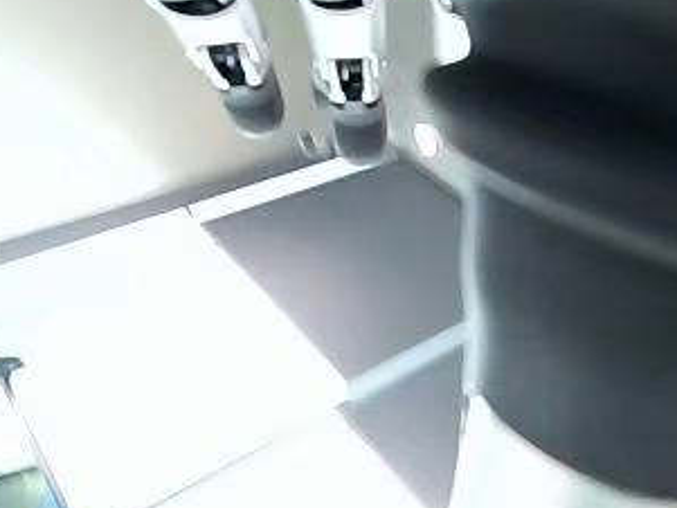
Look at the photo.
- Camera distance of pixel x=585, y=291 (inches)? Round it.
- 4in.
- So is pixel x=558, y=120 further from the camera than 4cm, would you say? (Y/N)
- Y.
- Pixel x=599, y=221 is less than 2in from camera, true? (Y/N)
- N.
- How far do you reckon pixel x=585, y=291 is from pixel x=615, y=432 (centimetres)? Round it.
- 3cm.
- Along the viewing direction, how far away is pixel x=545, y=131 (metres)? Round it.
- 0.07m.
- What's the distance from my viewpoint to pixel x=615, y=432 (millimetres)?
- 107mm.
